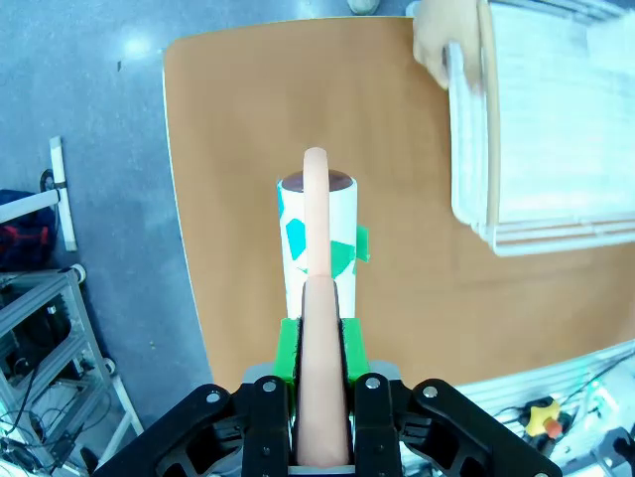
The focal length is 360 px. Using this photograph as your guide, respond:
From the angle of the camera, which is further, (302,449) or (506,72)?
(506,72)

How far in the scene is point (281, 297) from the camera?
0.527 meters

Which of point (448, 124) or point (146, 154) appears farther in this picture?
point (146, 154)

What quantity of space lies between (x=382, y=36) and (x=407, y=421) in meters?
0.470

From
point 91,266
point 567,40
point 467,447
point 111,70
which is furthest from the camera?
point 91,266

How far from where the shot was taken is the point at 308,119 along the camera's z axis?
0.457 meters

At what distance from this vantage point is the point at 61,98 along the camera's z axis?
1.142m

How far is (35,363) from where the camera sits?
3.379 ft

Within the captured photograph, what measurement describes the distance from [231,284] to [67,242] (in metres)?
1.246

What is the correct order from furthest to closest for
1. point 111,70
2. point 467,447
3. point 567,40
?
point 111,70, point 567,40, point 467,447

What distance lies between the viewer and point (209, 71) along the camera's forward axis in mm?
436

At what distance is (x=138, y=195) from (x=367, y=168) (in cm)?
109.9

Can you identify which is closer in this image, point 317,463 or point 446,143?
point 317,463

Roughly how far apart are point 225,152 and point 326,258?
1.199 ft

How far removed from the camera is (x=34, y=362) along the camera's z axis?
1.030 metres

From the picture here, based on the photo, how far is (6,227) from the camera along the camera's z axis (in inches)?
40.79

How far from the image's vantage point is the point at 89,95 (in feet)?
3.767

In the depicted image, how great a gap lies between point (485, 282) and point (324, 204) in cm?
46.3

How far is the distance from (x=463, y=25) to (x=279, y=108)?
256 mm

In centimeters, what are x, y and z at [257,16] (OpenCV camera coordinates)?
(-21.2, -80.7, 109.1)

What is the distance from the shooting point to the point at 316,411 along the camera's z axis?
0.100m

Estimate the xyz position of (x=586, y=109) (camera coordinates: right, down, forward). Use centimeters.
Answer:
(43.3, -21.5, 43.3)

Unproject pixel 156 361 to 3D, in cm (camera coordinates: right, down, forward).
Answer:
(-73.5, 53.5, 147.5)
